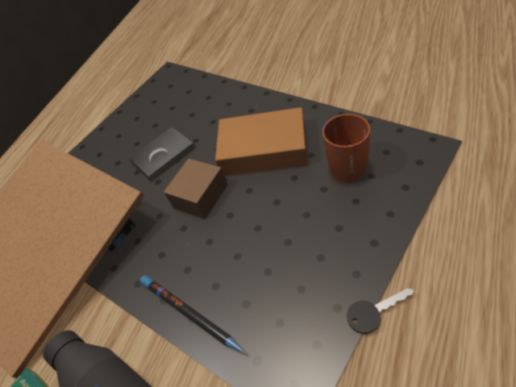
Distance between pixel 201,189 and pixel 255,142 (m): 0.077
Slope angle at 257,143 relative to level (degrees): 0
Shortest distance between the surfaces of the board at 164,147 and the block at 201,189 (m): 0.036
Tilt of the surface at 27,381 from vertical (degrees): 90
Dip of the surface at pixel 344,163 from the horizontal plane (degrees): 88
